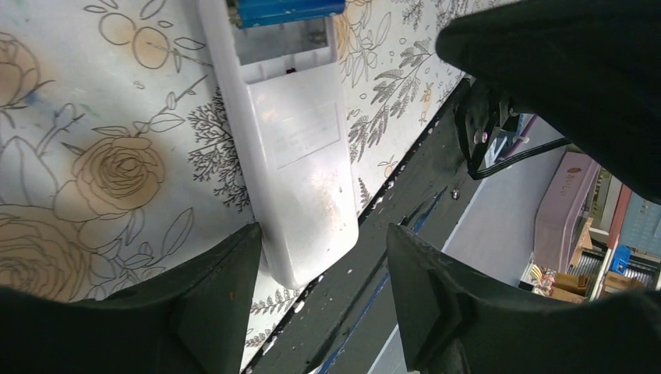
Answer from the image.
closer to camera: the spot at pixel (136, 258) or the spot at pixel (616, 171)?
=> the spot at pixel (616, 171)
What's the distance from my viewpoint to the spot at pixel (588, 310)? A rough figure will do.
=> 39 millimetres
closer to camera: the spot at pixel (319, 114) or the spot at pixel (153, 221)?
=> the spot at pixel (153, 221)
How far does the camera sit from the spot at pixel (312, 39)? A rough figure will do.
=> 135 millimetres
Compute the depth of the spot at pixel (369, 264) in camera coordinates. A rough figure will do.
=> 235 millimetres
